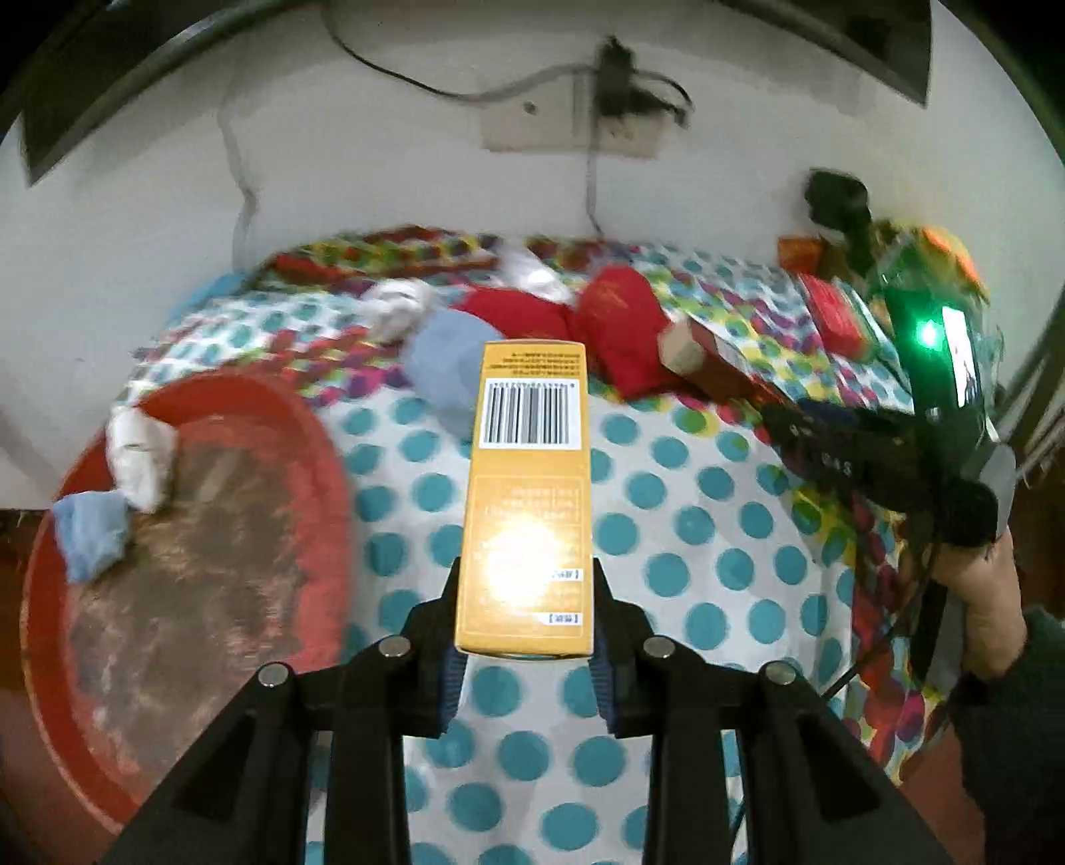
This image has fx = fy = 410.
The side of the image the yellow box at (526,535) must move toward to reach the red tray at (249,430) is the left.
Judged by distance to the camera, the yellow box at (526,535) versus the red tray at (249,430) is closer.
